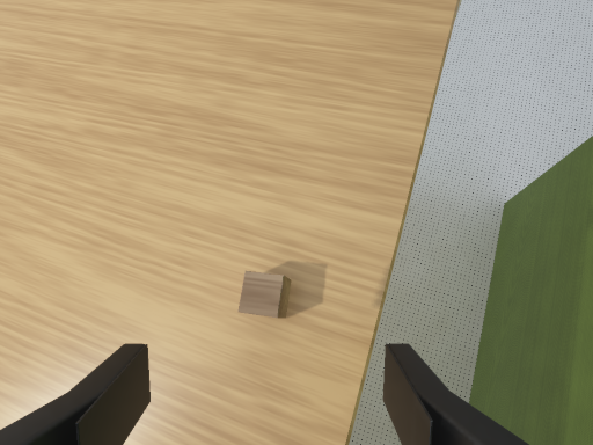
From the spot at [100, 4] to the block at pixel [264, 294] it is 33 cm.
Of the pair the block at pixel [264, 294] and the spot at [60, 221], the one farther out is the spot at [60, 221].
As for the spot at [234, 79] and the spot at [546, 95], the farther away is the spot at [546, 95].
Between the spot at [555, 112] and the spot at [100, 4], the one that comes first in depth is the spot at [100, 4].
Taking depth into account, the spot at [546, 95] and the spot at [555, 112] are 6 cm apart.
Measured point to point, the spot at [584, 85] and the spot at [234, 79] are 110 cm apart.
Between the spot at [584, 85] and the spot at [73, 6], the one that lies farther from the camera is the spot at [584, 85].
